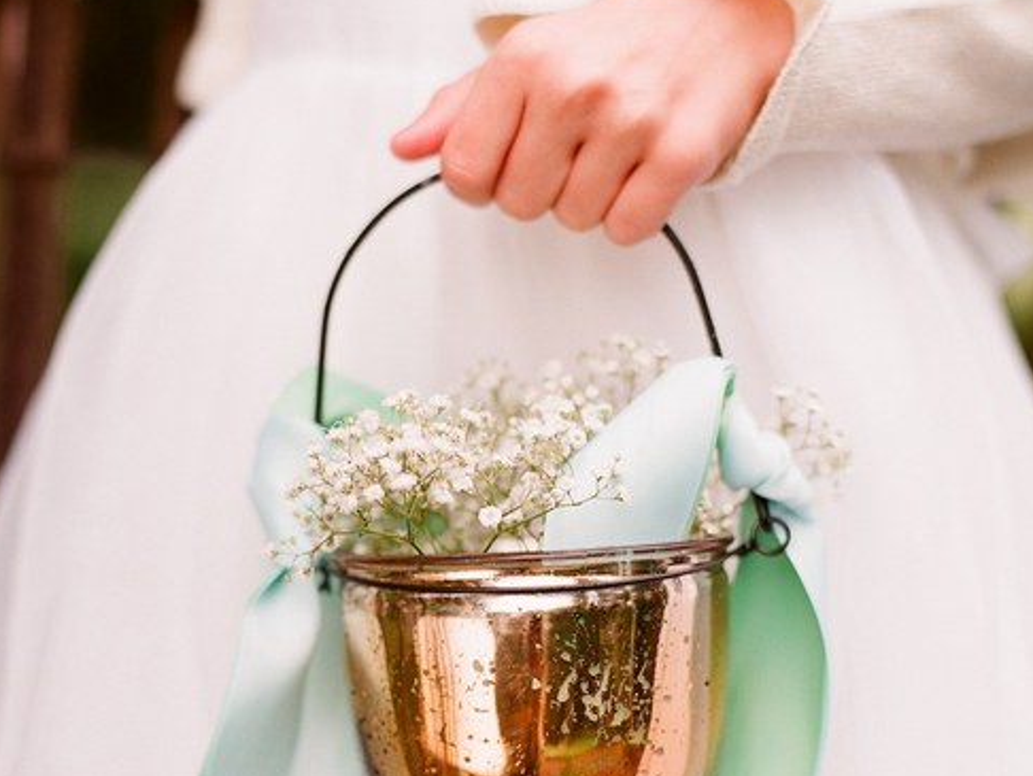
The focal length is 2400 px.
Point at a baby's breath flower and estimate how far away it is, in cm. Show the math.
Pixel: (496, 460)
Edges: (288, 498), (810, 396)
Size in the image = √((810 − 288)² + (498 − 396)²) = 532 px
Real size ≈ 15.5 cm
Distance = focal length × real size ÷ size in the image = 2400 × 15.5 ÷ 532 = 69.9 cm
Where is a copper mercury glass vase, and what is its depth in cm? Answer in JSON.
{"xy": [540, 723], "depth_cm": 67.9}
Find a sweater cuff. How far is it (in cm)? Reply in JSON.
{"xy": [791, 69], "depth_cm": 73.4}
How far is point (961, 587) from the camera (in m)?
0.76
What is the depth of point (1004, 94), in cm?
77.3
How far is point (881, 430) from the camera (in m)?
0.77
